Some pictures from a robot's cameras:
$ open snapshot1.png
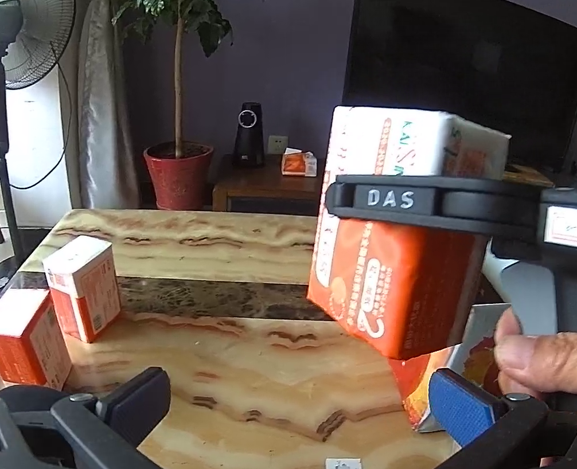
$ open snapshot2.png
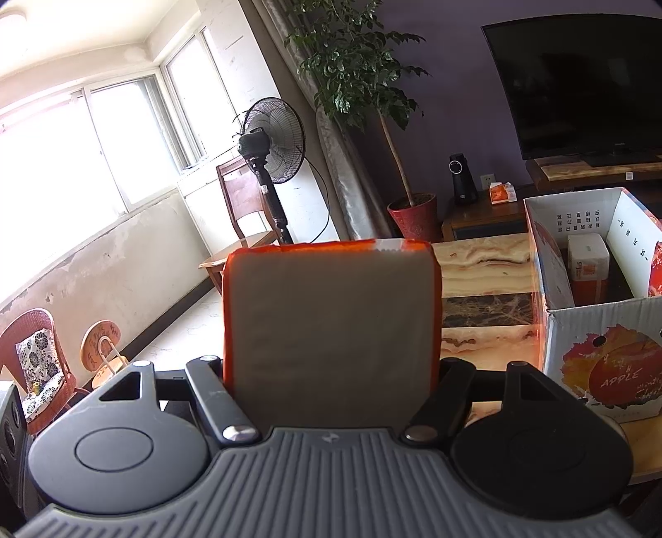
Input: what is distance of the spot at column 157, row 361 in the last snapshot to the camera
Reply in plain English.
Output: Roughly 1.84m from the viewpoint.
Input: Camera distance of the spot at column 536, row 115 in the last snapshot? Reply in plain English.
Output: Roughly 1.01m.
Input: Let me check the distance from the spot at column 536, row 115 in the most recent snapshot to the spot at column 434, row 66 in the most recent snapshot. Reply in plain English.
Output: ~0.62m
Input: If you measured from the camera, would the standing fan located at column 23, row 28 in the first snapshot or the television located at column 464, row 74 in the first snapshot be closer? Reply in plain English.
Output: The closer one is the standing fan.
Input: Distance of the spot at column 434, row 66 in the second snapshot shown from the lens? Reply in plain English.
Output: Approximately 1.32m.
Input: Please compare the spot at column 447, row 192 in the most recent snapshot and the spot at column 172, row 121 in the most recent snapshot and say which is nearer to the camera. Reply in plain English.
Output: Looks like the spot at column 447, row 192 in the most recent snapshot.
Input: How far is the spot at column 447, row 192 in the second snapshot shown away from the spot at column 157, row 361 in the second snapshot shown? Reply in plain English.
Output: That's roughly 2.18m.
